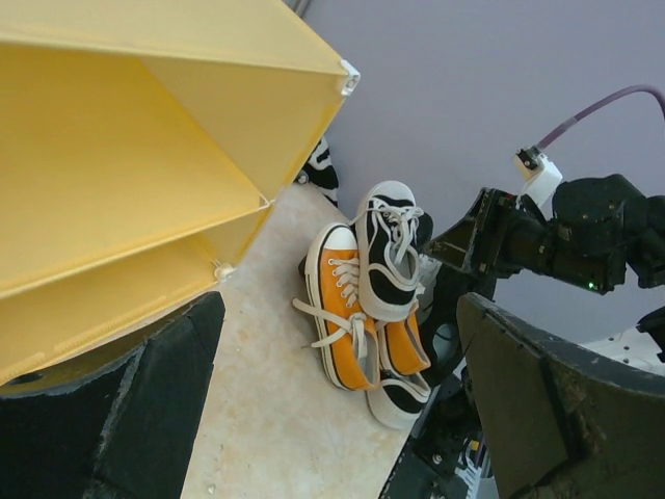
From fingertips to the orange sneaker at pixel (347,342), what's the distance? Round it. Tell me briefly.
43 cm, roughly.
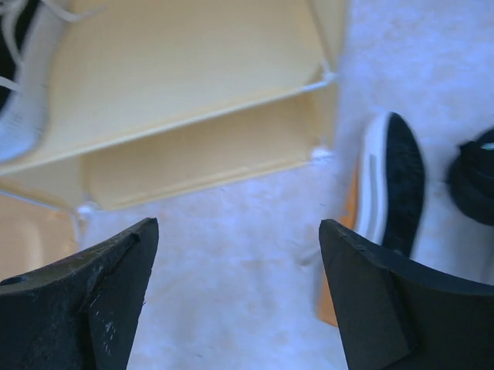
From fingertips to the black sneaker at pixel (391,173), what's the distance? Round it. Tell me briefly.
22 cm, roughly.
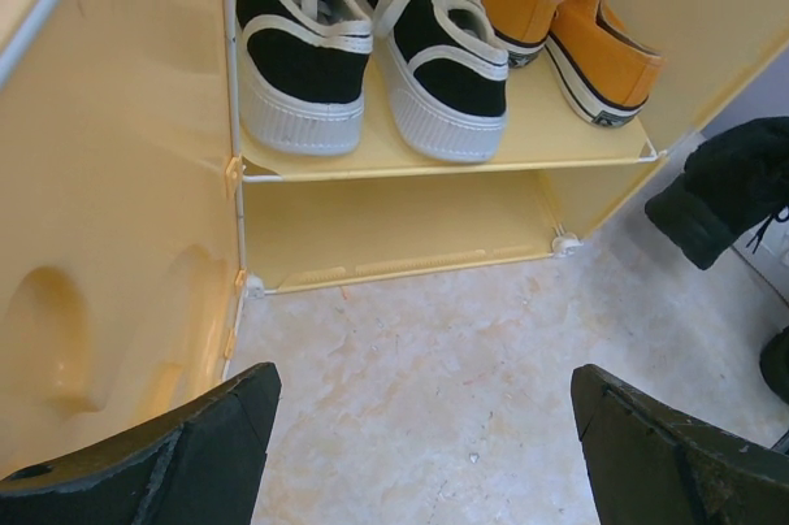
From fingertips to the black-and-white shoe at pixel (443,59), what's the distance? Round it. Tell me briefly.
24 cm, roughly.
